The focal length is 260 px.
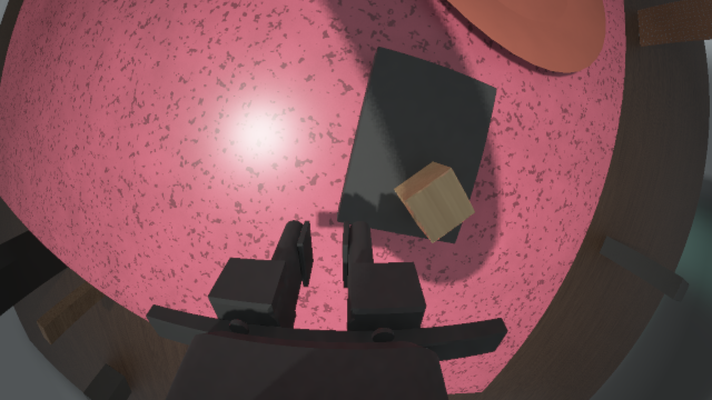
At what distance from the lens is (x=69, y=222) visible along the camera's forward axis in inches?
6.57

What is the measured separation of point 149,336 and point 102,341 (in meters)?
0.781

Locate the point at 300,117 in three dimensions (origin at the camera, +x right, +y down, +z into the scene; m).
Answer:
(-0.036, -0.054, 0.162)

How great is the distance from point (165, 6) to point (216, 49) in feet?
0.257

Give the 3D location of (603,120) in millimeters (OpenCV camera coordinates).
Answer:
(255, -82, 171)

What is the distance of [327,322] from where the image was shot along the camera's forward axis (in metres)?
0.204

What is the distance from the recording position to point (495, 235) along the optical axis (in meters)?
0.192

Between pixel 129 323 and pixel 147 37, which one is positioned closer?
pixel 147 37

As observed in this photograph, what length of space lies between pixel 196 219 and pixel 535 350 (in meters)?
2.035

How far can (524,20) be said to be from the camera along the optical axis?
0.142 metres

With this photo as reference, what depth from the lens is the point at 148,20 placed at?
0.130m

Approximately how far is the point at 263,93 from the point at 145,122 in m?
0.107

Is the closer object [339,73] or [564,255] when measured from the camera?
[339,73]

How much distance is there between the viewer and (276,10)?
0.463 feet

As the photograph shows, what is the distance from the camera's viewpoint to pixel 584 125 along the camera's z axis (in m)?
0.172

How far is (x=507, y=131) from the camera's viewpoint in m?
0.171

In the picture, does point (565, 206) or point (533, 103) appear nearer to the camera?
point (533, 103)
